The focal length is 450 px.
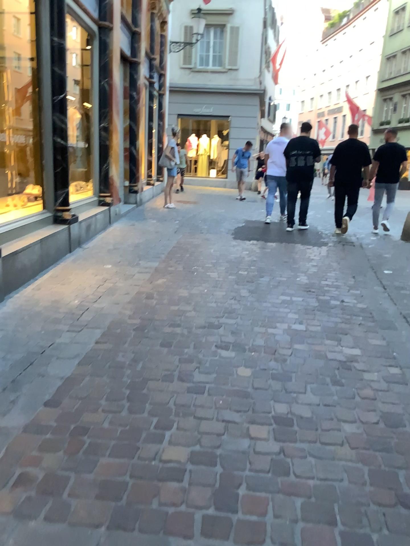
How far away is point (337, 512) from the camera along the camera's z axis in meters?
1.62

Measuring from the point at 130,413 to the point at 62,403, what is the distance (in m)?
0.37

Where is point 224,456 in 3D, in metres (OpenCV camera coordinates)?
(0.08, 0.79, 1.89)

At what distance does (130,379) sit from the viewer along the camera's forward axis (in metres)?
2.52

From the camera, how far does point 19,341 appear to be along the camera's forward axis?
299 centimetres

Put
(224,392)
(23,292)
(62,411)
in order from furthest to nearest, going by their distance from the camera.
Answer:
(23,292) > (224,392) > (62,411)

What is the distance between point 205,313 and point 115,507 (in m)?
2.07

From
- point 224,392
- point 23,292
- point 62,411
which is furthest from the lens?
point 23,292

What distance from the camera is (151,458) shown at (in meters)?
1.86

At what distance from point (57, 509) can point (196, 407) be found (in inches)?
32.5

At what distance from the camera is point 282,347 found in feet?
9.84

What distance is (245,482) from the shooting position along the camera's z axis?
1.75 m

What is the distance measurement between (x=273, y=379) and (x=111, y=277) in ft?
8.03

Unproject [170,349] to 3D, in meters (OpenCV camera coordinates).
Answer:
(-0.21, 0.53, 2.92)

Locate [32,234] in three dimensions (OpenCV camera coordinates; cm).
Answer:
(-178, -33, 469)

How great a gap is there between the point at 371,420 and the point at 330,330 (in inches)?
45.6

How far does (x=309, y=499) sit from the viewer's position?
1674 mm

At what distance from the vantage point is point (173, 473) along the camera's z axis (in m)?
1.77

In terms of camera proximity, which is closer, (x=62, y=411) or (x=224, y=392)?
(x=62, y=411)

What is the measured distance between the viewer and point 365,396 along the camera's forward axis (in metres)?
2.43

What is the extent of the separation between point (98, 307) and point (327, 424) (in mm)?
2140

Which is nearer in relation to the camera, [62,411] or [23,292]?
[62,411]
